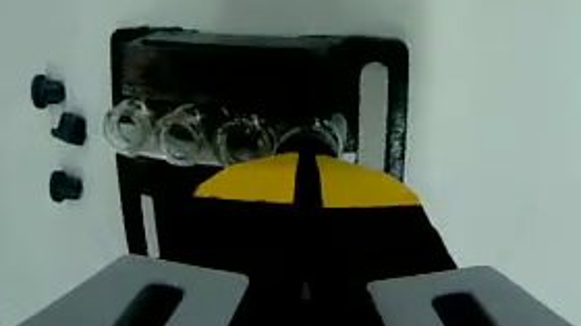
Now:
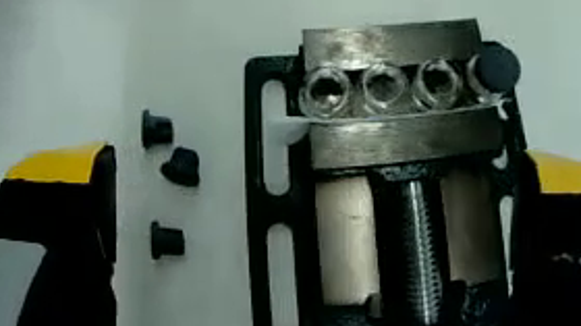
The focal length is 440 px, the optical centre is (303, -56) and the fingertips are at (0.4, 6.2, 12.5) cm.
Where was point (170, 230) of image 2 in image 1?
[71, 177]
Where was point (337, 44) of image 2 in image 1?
[150, 67]
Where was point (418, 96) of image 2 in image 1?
[215, 157]
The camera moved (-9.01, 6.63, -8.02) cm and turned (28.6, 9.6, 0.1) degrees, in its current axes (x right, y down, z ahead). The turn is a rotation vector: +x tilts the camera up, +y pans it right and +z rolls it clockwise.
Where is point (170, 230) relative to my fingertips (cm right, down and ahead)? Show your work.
Match in image 1: (71, 177)
Lens distortion: too large to triangulate
Depth by eye ≈ 16.1 cm
Right of the camera ≈ -6.0 cm
Down from the camera ≈ 12.8 cm
From the fingertips = (right, down, depth) - fingertips = (-6.0, 12.8, 16.1) - (0.4, 6.2, 12.5) = (-6.4, 6.6, 3.6) cm
If I closed now, would that point be between the fingertips? no
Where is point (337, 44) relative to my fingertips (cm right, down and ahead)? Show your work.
Match in image 1: (150, 67)
Lens distortion: large, but it has little effect on this depth
Without the rotation = (150, 67) rotated by (-28.6, -9.6, -0.1) degrees = (-16, 405)
Parallax in y = 405 - 44 = 361 px
Pixels from centre = 405 - (-56) = 461 px
Depth = (focal length * move down - pixels from centre * move ahead) / parallax = (440 * 6.63 - 461 * (-8.02)) / 361 = (2917.2 - (-3697.22)) / 361 = 6614.42 / 361 = 18.3 cm
Right of the camera = (x - centre x) * depth / focal length = (337 - 303) * 18.3 / 440 = 1.4 cm
Down from the camera = (y - centre y) * depth / focal length = (44 - (-56)) * 18.3 / 440 = 4.2 cm
From the fingertips = (right, down, depth) - fingertips = (1.4, 4.2, 18.3) - (0.4, 6.2, 12.5) = (1.0, -2.0, 5.8) cm
If I closed now, would that point be between the fingertips? no
